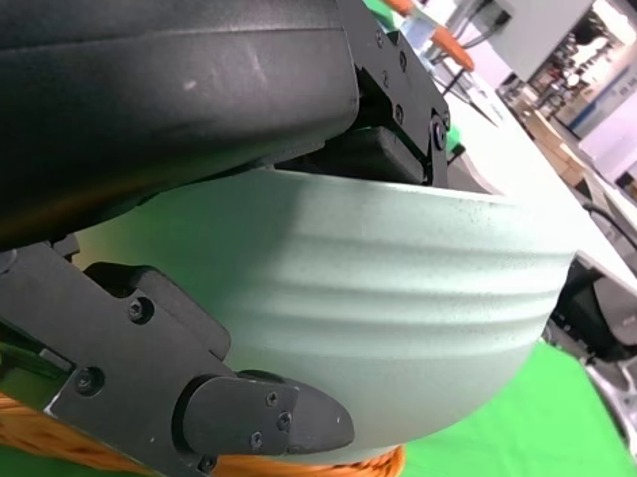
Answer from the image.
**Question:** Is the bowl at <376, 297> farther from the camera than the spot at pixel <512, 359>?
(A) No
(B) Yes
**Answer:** (A) No

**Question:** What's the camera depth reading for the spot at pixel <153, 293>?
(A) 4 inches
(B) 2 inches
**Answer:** (A) 4 inches

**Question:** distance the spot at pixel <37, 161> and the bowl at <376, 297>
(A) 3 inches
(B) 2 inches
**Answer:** (A) 3 inches

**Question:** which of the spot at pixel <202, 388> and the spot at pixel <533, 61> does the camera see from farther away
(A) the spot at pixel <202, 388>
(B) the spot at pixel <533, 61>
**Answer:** (B) the spot at pixel <533, 61>

